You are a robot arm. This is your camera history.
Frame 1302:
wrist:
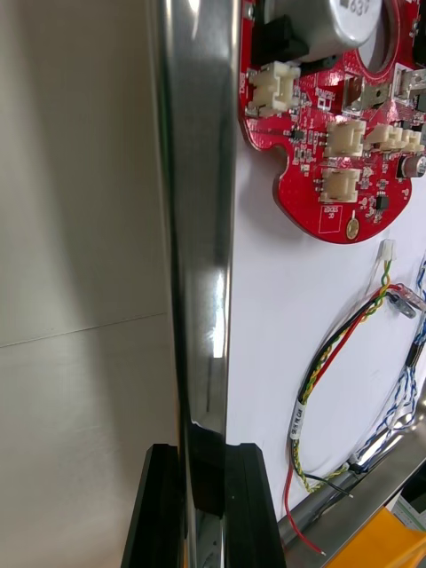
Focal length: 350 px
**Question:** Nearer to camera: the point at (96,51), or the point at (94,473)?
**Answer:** the point at (96,51)

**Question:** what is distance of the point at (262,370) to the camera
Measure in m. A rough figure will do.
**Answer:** 0.19 m

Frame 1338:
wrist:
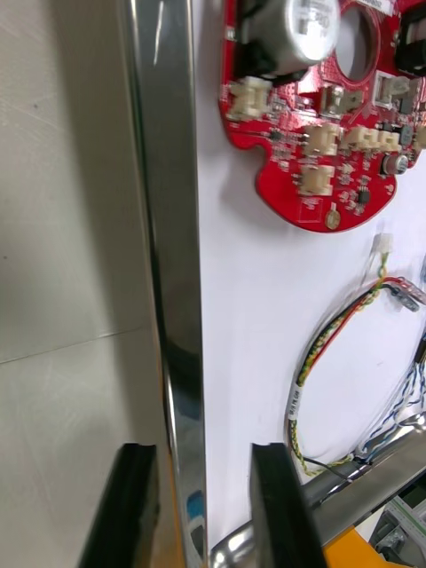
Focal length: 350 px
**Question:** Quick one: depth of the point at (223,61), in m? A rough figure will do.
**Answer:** 0.08 m

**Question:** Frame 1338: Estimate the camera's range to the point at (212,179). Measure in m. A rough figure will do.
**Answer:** 0.11 m

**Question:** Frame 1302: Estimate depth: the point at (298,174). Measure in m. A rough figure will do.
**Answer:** 0.13 m

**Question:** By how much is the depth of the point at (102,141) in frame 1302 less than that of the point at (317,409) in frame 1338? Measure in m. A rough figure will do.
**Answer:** 0.11 m

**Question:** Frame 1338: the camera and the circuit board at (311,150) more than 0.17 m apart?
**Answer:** nope

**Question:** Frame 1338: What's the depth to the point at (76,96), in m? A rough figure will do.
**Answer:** 0.08 m

